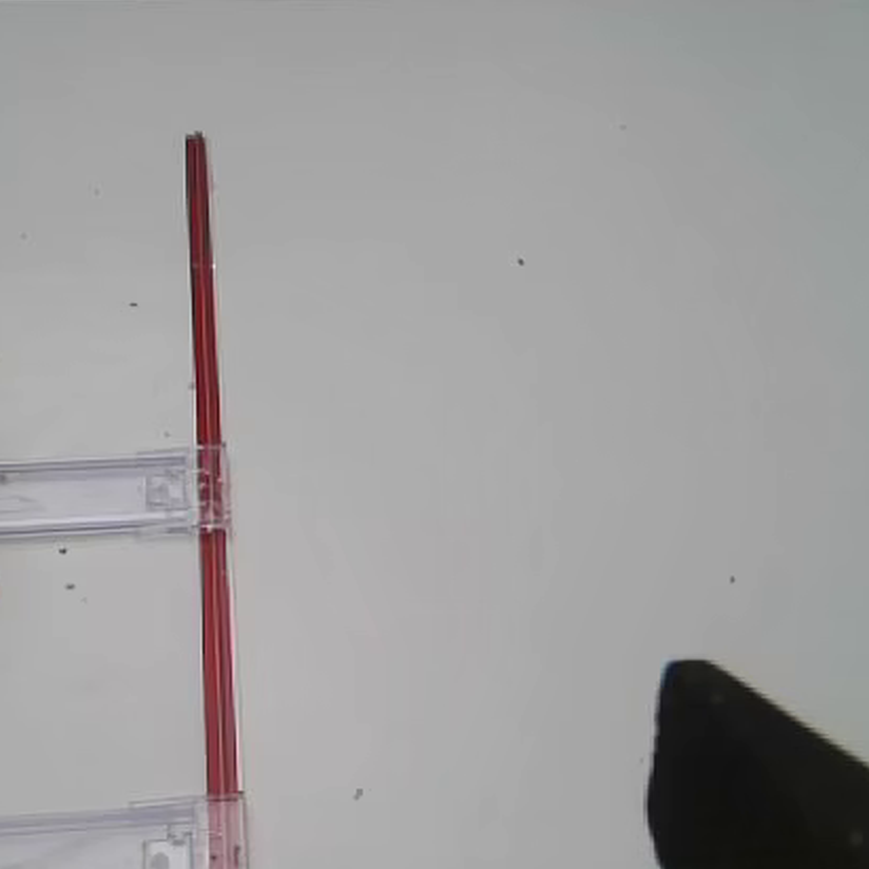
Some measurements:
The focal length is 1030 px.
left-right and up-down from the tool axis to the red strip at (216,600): Left 0.027 meters, then down 0.116 meters
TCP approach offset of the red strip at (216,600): 0.234 meters
